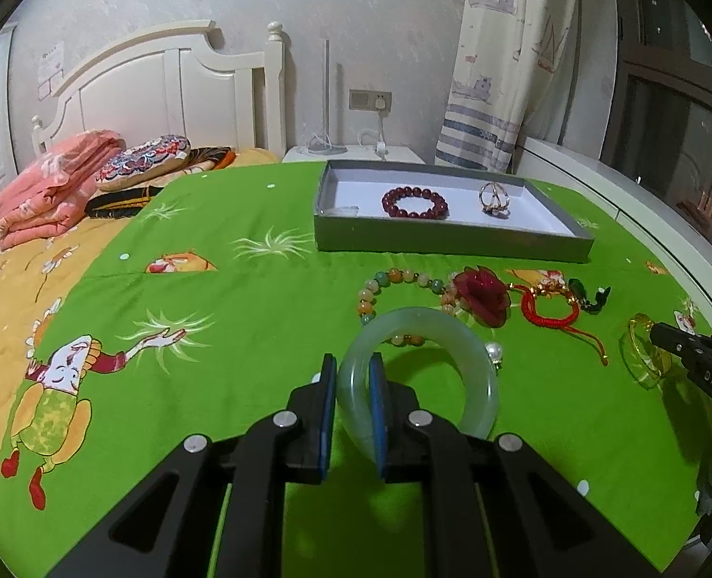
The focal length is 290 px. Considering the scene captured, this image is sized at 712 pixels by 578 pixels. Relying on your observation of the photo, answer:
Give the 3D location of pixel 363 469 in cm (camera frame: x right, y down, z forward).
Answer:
(0.4, 8.2, 11.5)

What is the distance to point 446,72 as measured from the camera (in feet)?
3.106

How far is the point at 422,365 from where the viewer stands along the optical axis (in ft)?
0.527

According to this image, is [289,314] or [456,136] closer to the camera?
[289,314]

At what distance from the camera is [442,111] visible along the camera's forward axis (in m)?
1.067

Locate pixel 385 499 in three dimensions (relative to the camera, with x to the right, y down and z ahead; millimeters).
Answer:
(13, 92, 104)

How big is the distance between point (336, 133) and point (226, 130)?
470mm

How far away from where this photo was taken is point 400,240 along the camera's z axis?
0.237 metres

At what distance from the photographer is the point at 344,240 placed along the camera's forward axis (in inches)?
9.27

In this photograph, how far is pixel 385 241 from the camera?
0.237m

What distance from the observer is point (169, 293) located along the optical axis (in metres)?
0.195

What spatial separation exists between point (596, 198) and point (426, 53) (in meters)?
0.922

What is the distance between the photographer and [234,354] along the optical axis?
0.159m

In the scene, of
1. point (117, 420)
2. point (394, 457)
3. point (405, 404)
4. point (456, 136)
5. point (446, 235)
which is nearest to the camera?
point (394, 457)

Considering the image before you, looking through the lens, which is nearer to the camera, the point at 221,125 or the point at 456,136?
the point at 456,136

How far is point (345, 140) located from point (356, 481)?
1.250 m

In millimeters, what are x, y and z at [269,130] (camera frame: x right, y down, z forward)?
(-351, -647, 1035)

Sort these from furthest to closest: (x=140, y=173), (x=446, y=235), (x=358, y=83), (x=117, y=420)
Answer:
(x=358, y=83) > (x=140, y=173) > (x=446, y=235) > (x=117, y=420)

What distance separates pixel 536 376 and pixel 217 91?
131.1 cm

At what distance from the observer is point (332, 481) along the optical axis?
0.362 feet

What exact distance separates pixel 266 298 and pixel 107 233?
2.624ft

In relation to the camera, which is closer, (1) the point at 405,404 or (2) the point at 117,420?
(1) the point at 405,404

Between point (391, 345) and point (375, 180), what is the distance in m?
0.261
